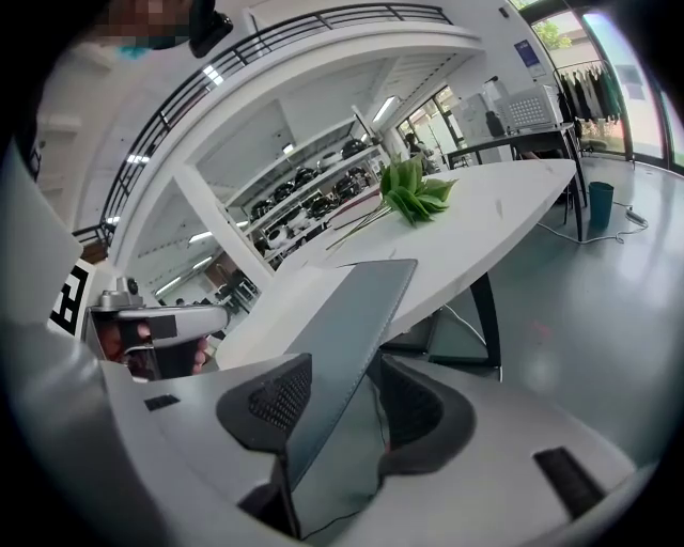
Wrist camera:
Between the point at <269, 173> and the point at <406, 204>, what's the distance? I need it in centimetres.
207.4

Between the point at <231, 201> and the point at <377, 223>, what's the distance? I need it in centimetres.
204.0

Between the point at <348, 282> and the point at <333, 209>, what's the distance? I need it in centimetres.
189.0

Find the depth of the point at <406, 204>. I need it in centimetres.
22.8

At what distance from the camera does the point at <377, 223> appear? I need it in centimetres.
33.6

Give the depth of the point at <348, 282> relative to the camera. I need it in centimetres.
18.6

